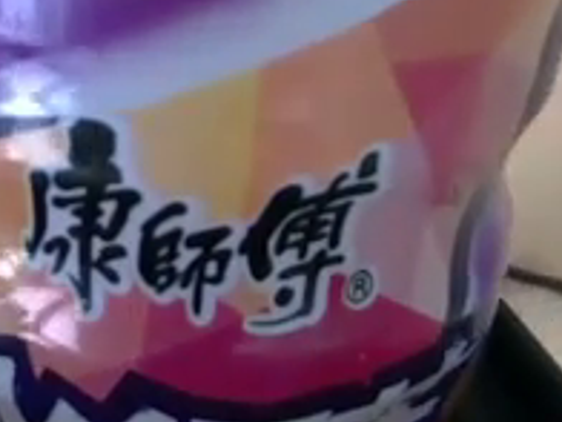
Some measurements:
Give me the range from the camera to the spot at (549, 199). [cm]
about 42.8 cm

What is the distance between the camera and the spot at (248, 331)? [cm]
about 7.1 cm

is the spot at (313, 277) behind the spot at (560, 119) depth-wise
no

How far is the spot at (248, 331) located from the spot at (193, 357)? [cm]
about 0.5 cm

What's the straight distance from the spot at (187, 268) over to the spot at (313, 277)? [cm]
about 0.9 cm

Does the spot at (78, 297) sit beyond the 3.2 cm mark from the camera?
yes

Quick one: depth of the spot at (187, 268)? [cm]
about 6.7 cm

